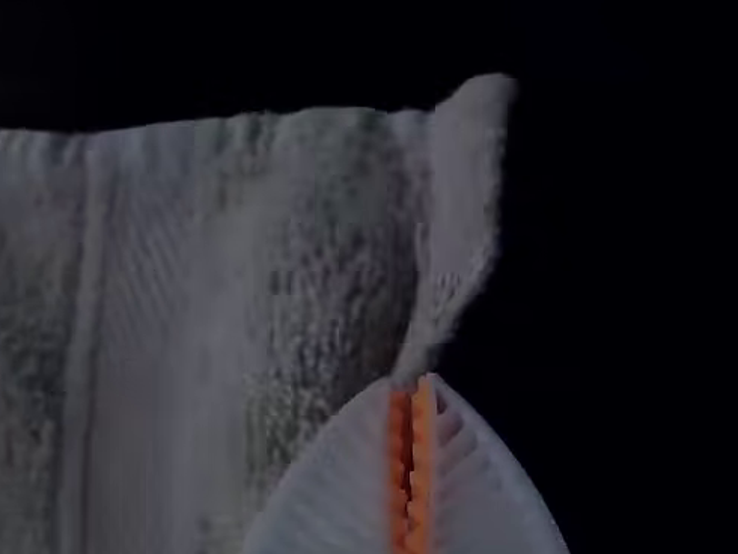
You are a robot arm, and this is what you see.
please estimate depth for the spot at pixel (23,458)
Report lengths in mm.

Roughly 136 mm

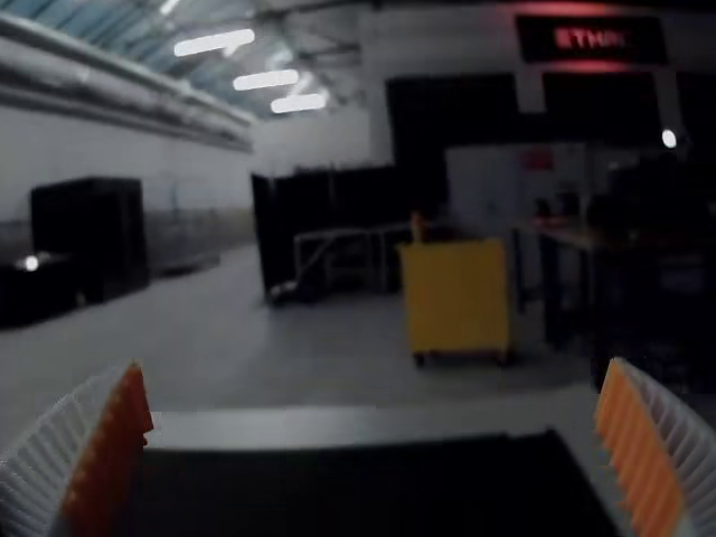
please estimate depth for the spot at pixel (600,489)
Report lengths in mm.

Roughly 726 mm

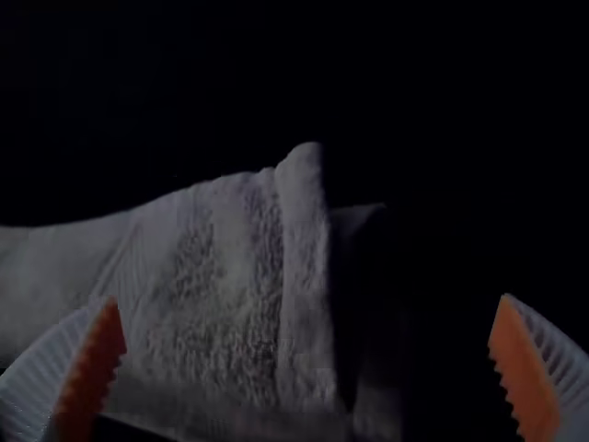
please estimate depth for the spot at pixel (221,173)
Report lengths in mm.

Roughly 212 mm

